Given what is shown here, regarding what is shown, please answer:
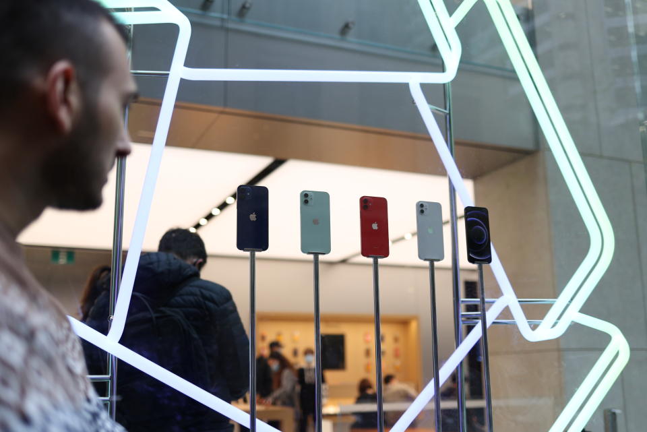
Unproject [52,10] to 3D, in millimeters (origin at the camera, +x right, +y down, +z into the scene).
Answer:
(-180, -136, 462)

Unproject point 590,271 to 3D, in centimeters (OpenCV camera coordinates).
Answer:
(93, 19, 244)

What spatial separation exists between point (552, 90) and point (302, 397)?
143 cm

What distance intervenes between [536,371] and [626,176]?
0.83 meters

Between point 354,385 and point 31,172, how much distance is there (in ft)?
6.80

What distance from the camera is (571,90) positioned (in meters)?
2.59

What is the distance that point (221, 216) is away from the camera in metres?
1.96

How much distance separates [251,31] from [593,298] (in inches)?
57.9

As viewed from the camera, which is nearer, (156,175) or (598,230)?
(156,175)

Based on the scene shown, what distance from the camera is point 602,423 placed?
238 cm

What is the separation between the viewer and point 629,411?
243cm

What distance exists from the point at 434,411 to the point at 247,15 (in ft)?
4.41

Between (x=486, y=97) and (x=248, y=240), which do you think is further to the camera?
(x=486, y=97)

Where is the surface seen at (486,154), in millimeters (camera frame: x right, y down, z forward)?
(561, -211, 2404)

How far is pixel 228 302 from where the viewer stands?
6.39 feet

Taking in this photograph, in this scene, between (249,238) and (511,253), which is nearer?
(249,238)

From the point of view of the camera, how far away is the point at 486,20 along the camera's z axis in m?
2.48

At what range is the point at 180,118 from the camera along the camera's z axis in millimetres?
1999

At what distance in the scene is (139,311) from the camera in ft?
6.10

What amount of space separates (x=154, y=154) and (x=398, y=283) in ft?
2.84

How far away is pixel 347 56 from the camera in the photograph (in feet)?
7.54
